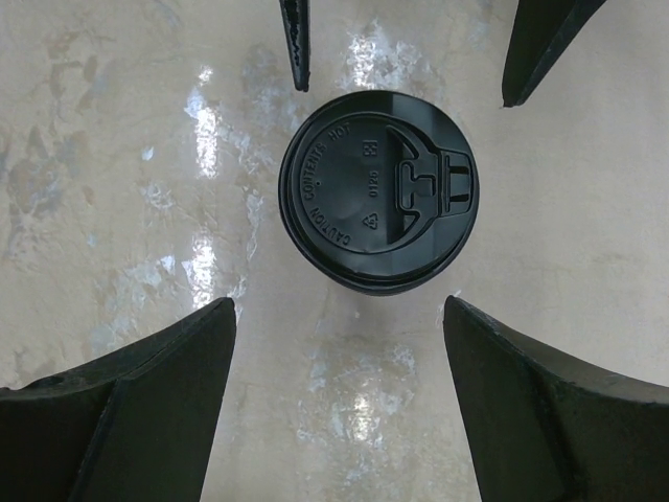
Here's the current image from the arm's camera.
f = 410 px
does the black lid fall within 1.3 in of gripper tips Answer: No.
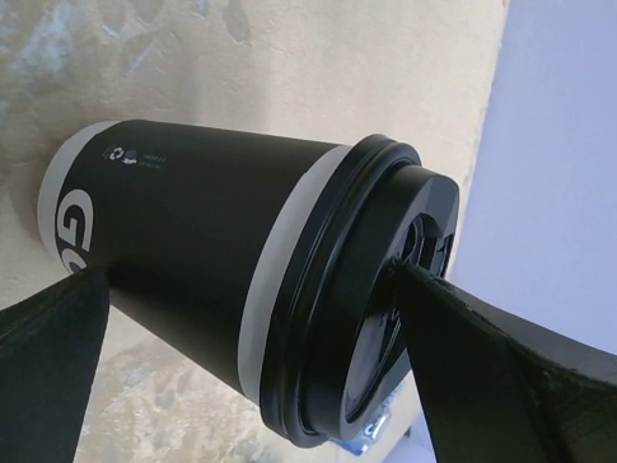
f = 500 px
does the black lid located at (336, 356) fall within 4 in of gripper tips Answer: Yes.
